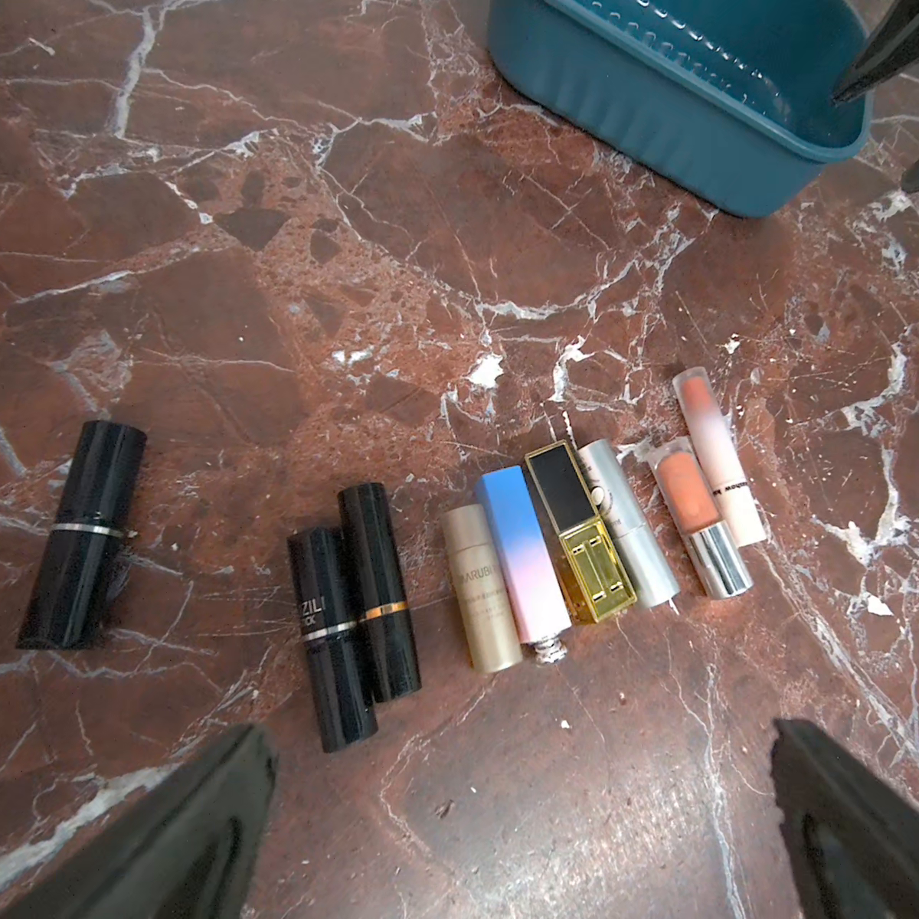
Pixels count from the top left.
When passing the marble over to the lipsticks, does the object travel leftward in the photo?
no
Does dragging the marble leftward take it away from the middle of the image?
yes
